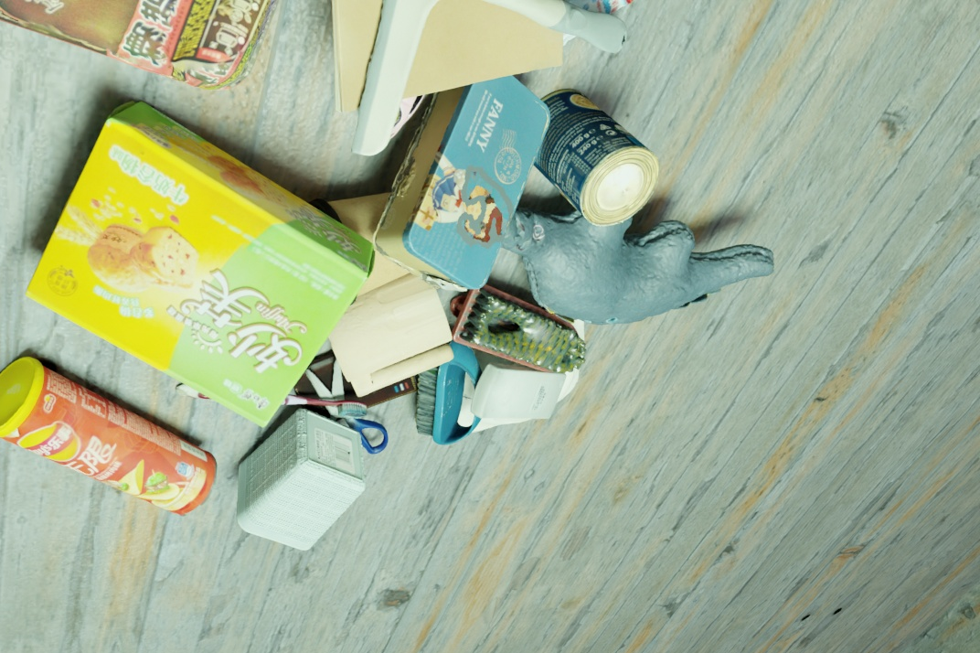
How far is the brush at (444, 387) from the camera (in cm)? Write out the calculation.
Opposite edges: (452, 342), (450, 443)
Actual size across the view ≈ 10.6 cm
Size in pixels = √((452 − 450)² + (443 − 342)²) = 101 px
Focal length ≈ 840 px
Distance = focal length × actual size / size in pixels = 840 × 10.6 / 101 = 88.2 cm
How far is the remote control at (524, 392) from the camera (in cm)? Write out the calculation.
Opposite edges: (474, 390), (558, 401)
Actual size across the view ≈ 8.8 cm
Size in pixels = √((558 − 474)² + (401 − 390)²) = 85 px
Distance = focal length × actual size / size in pixels = 840 × 8.8 / 85 = 87.0 cm
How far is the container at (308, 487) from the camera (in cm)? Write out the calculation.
Opposite edges: (300, 408), (300, 550)
Actual size across the view ≈ 14.3 cm
Size in pixels = 550 − 408 = 142 px
Distance = focal length × actual size / size in pixels = 840 × 14.3 / 142 = 84.6 cm
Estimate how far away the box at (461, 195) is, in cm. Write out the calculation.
Opposite edges: (502, 77), (423, 277)
Actual size across the view ≈ 17.2 cm
Size in pixels = √((502 − 423)² + (277 − 77)²) = 215 px
Distance = focal length × actual size / size in pixels = 840 × 17.2 / 215 = 67.2 cm
